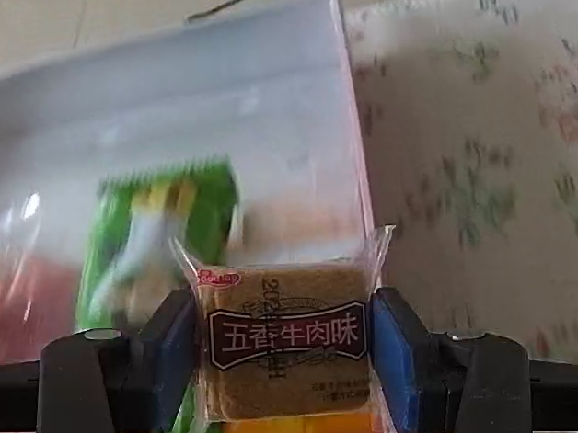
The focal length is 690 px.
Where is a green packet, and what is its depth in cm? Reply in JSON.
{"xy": [129, 269], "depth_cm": 21.8}
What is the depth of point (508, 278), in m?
0.229
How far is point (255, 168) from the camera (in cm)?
28.2
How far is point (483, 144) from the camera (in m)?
0.265
